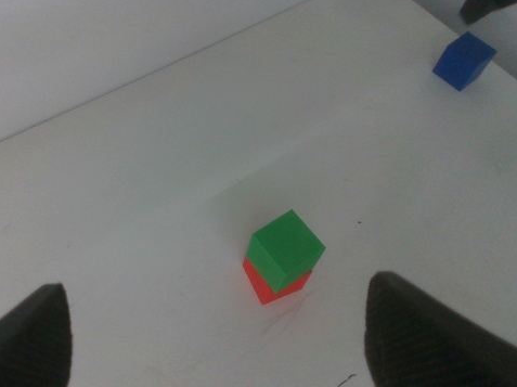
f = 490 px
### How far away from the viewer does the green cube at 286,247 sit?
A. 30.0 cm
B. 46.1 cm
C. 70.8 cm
B. 46.1 cm

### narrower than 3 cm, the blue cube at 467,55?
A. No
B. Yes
A. No

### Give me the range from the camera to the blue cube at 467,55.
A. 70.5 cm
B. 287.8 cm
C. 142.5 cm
A. 70.5 cm

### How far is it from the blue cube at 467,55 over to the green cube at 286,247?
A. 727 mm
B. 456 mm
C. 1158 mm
B. 456 mm

